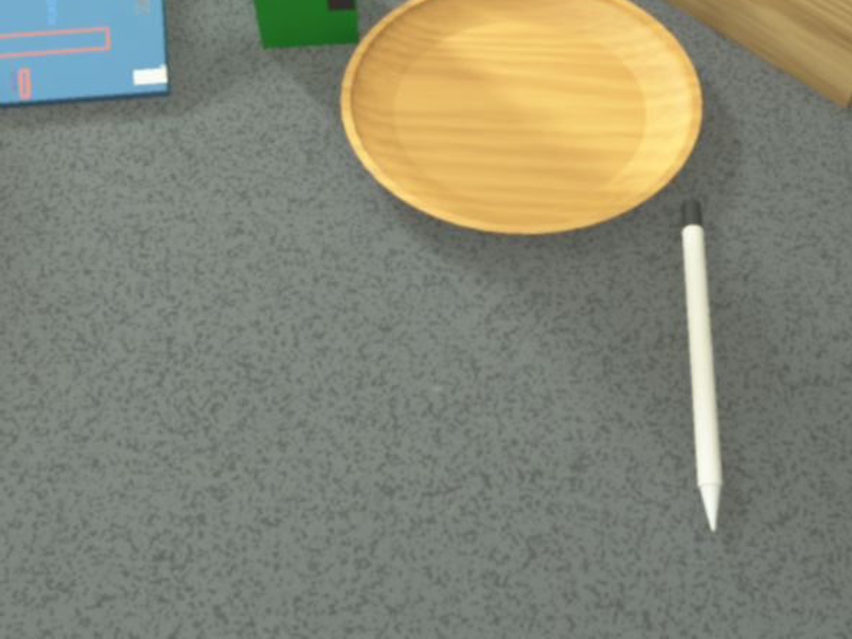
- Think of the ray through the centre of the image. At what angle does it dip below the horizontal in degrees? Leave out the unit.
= 56
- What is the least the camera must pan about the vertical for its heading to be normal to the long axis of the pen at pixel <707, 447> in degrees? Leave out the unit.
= 85
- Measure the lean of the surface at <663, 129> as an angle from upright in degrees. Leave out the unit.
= 69
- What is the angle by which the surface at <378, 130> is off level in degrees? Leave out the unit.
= 22
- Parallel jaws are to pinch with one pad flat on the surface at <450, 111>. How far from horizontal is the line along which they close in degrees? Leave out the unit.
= 90
